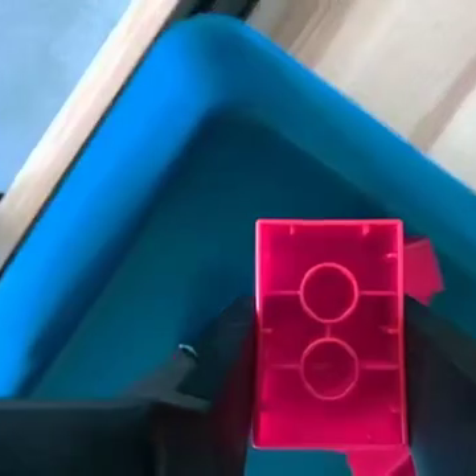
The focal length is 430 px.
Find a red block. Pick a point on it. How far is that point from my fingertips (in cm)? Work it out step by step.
Where the fingertips would meet: pixel (324, 317), depth ≈ 11.0 cm
Red block: pixel (329, 329), depth ≈ 9.1 cm
Ahead = object depth - fingertip depth = 9.1 - 11.0 = -1.9 cm
Right of the fingertips ≈ -0.1 cm
Down from the fingertips ≈ -0.1 cm
Straight-line distance = √(ahead² + right² + down²) = √((-1.9)² + (-0.1)² + (-0.1)²) = 1.9 cm
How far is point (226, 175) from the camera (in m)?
0.187
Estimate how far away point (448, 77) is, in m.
0.183
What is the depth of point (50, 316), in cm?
17.1
